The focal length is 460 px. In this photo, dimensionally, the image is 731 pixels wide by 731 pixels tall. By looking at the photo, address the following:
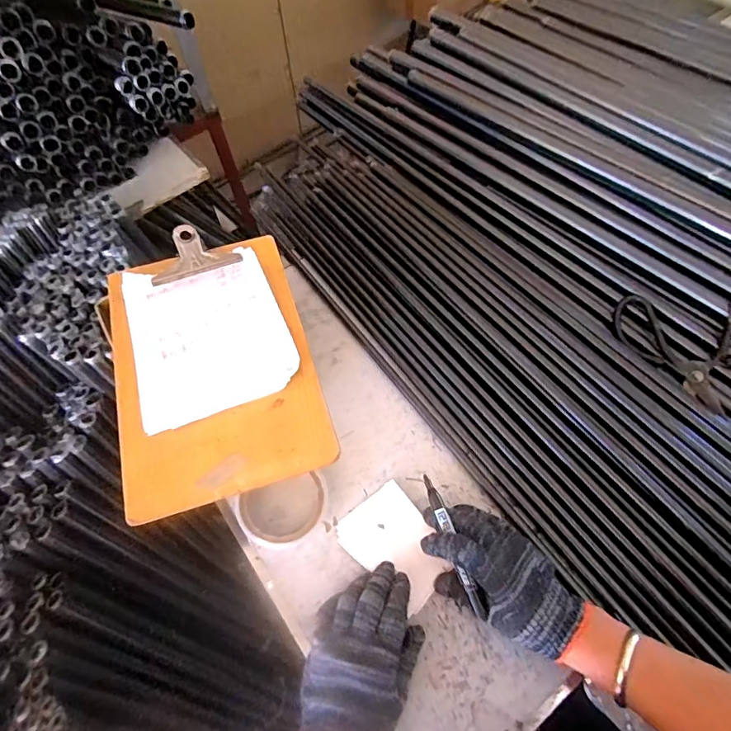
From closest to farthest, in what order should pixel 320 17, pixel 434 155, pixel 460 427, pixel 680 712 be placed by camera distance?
1. pixel 680 712
2. pixel 460 427
3. pixel 434 155
4. pixel 320 17

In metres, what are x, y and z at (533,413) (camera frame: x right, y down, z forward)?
(0.190, 0.055, 0.524)

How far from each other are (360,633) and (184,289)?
387 millimetres

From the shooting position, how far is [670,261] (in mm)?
593

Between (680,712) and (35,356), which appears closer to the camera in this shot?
(680,712)

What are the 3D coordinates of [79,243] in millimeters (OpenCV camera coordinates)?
(-404, -172, 653)

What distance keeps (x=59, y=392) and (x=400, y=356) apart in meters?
0.483

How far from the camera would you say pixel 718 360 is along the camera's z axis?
0.548 meters

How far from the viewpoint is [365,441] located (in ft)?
1.783

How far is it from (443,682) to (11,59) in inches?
33.21

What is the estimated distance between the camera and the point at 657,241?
0.608 metres

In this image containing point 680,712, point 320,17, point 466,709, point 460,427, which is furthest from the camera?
point 320,17

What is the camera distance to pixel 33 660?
50.3cm

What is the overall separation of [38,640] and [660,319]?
2.682 feet

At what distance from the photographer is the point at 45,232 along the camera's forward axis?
64.4 cm

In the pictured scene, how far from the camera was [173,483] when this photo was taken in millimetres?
411

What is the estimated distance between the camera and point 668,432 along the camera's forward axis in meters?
0.482

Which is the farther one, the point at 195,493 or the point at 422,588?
the point at 422,588

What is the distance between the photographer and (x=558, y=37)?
2.659 feet

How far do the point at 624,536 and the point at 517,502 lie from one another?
10.5 cm

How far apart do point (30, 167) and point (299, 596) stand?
2.254 ft

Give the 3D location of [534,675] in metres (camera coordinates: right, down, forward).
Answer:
(0.156, 0.286, 0.426)

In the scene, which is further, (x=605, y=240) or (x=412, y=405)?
(x=605, y=240)
